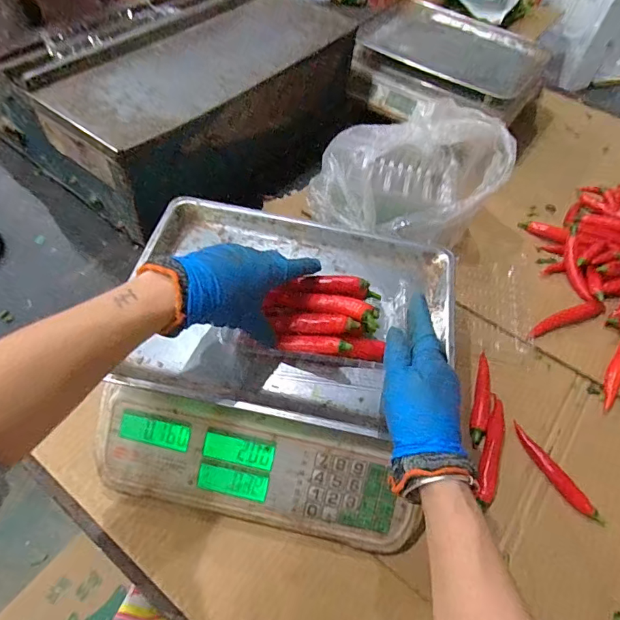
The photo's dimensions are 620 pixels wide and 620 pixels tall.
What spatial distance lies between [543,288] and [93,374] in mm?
592

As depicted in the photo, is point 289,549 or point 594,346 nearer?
point 289,549

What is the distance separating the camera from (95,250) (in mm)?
633

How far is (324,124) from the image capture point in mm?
775

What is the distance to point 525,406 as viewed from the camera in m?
0.55

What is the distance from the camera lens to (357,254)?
1.724ft

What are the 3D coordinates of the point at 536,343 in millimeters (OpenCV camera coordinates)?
(303, 45, 598)

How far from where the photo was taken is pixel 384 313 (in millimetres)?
484

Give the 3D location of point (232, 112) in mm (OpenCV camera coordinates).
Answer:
(-106, -271, 614)

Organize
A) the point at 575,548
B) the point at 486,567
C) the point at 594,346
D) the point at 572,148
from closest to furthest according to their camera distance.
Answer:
the point at 486,567 → the point at 575,548 → the point at 594,346 → the point at 572,148

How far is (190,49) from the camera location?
637mm

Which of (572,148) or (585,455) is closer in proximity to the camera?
(585,455)

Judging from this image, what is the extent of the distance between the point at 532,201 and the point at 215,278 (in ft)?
2.11

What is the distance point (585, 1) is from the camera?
77.20 inches

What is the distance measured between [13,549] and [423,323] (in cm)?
126.8

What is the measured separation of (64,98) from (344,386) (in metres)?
0.49

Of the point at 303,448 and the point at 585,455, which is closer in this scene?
the point at 303,448

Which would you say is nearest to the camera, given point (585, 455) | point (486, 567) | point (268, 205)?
point (486, 567)

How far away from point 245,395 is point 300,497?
11.3cm

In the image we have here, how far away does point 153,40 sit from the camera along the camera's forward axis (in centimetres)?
64.8

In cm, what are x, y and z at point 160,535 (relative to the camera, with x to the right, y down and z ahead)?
(-14.8, 22.4, 44.5)

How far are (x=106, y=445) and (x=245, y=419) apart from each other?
0.466 ft

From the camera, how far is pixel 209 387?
41.7cm
